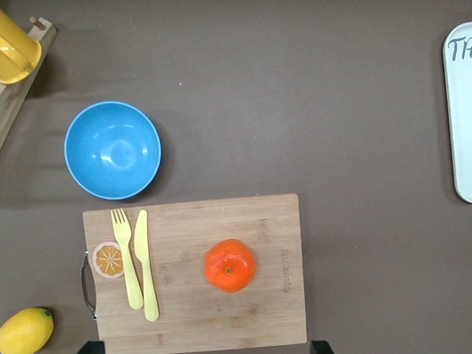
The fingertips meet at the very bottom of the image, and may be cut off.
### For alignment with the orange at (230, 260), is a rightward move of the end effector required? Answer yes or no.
Yes.

